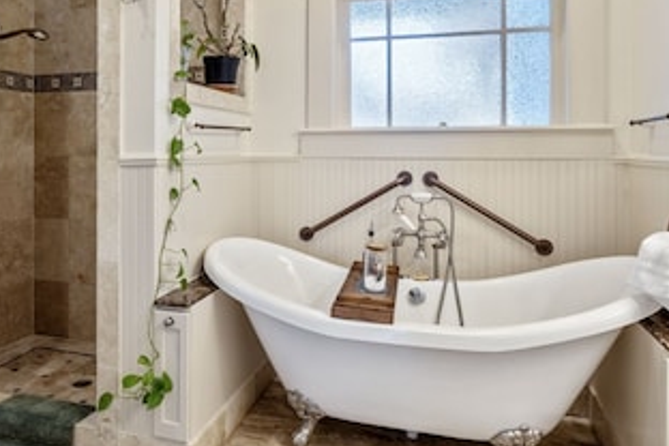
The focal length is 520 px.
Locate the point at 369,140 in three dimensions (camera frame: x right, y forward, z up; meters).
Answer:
(0.16, 2.59, 0.43)

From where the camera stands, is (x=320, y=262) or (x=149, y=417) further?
(x=320, y=262)

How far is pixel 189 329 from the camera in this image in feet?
6.22

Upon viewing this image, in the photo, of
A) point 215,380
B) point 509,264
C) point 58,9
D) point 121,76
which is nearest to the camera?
point 121,76

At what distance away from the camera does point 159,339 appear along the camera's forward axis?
1926mm

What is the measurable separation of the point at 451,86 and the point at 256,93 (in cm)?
99

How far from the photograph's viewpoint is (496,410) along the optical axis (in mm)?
1944

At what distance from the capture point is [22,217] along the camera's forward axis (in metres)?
3.07

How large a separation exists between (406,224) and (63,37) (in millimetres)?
2453

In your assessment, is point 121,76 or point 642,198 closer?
point 121,76

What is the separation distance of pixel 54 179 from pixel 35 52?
2.75 feet

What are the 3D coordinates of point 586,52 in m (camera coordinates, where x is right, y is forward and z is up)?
(1.11, 2.40, 0.78)

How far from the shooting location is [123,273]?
1919 mm

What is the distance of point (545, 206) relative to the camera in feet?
8.19

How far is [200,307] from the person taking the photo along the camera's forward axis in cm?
197

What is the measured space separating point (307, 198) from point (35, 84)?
2.01m

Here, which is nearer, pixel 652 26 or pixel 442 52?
pixel 652 26

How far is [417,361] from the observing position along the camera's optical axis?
188 cm

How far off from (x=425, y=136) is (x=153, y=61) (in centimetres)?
135

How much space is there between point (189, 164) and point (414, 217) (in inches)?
44.7

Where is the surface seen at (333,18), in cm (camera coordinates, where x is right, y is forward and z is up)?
(-2, 254, 105)

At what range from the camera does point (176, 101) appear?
72.6 inches

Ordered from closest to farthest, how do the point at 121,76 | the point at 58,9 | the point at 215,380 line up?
the point at 121,76
the point at 215,380
the point at 58,9
